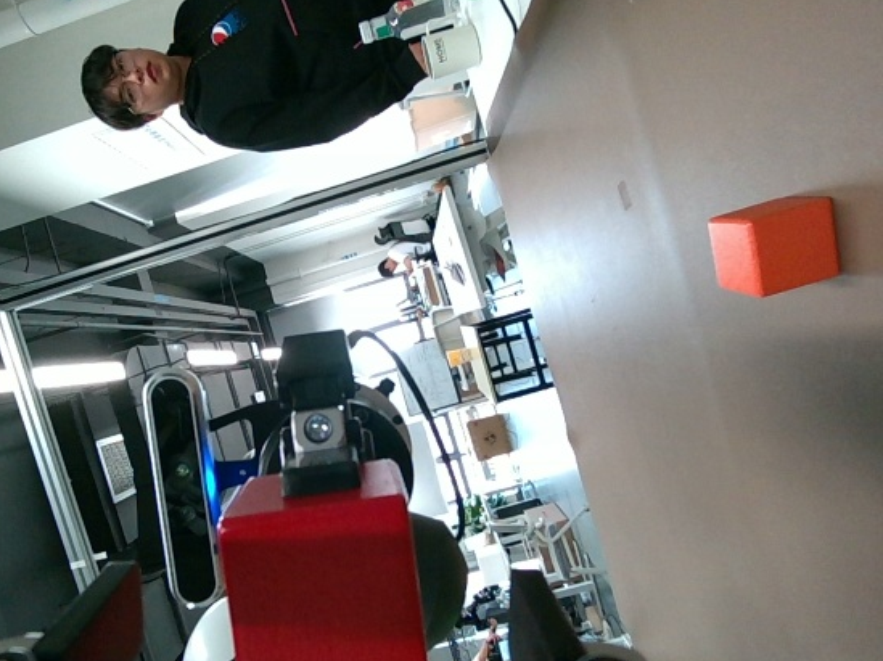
You point straight at the block at pixel column 774, row 246 after moving 259 mm right and 100 mm up.
Ignoring sideways offset, the block at pixel column 774, row 246 is ahead of the fingertips along the tool axis by 224 mm.
